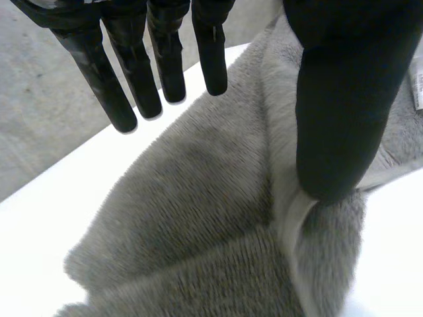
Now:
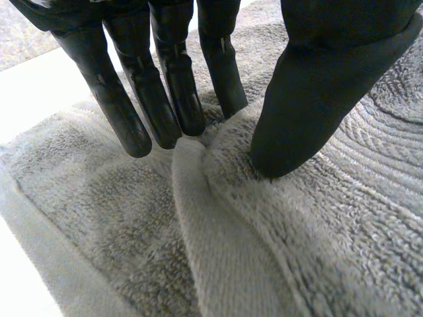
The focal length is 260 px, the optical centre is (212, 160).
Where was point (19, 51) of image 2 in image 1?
out of view
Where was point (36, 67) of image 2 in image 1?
out of view
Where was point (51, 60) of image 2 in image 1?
out of view
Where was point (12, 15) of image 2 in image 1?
out of view
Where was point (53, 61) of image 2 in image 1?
out of view
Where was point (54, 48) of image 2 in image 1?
out of view
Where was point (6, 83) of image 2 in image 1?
out of view
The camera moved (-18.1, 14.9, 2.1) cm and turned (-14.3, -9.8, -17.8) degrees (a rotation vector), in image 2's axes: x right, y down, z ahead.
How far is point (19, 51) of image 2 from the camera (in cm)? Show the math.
Same point in image 1: out of view, so can't triangulate
Depth ≈ 48.0 cm
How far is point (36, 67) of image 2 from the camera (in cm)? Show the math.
Same point in image 1: out of view, so can't triangulate
Depth ≈ 46.1 cm
